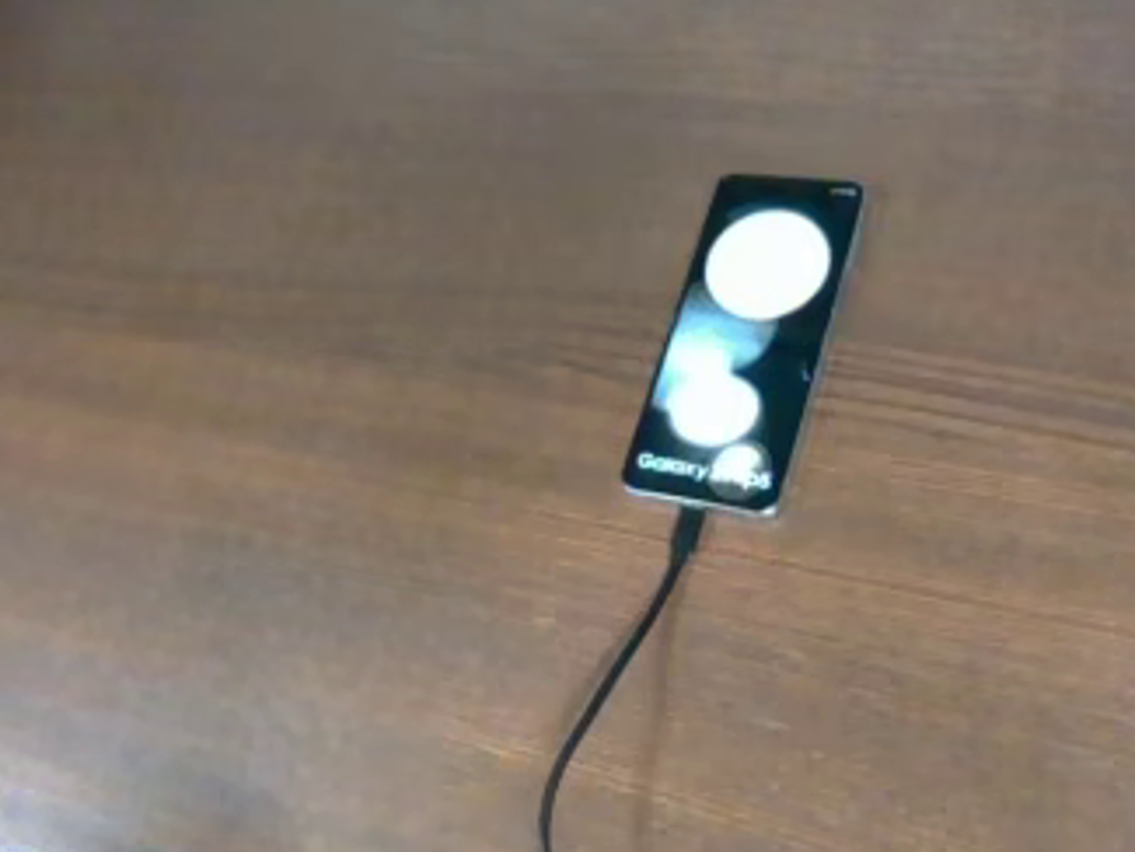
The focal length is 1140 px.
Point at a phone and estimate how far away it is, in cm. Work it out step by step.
Pixel: (742, 361)
Opposite edges: (679, 318), (823, 362)
Apparent span = √((823 - 679)² + (362 - 318)²) = 151 px
True span ≈ 7.0 cm
Depth = focal length · true span / apparent span = 1140 · 7.0 / 151 = 52.8 cm
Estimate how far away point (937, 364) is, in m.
0.476
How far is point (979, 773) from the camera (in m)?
0.409
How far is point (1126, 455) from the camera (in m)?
0.440
